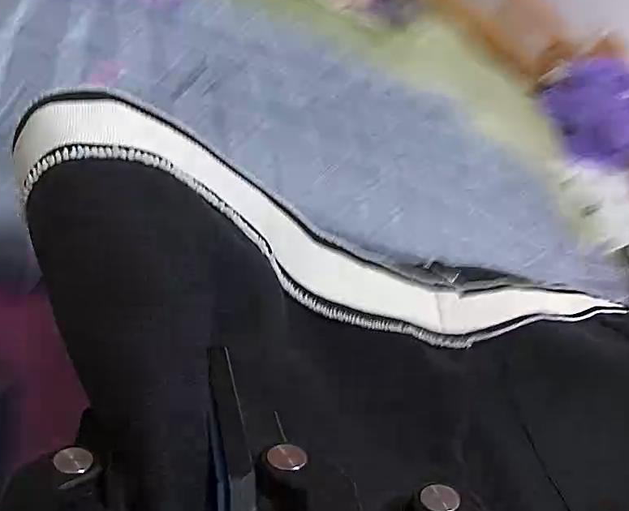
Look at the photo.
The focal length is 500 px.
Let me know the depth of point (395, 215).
428 mm
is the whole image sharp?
no, the background is blurry, especially toward the top right.
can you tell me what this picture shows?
a close view of black fabric with a white band stitched along its edge, over a grey-blue cloth, with dark gripper parts at the bottom.
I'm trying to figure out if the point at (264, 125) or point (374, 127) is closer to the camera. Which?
the point at (264, 125)
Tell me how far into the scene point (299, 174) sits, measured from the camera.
361 mm
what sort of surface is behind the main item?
a grey-blue cloth
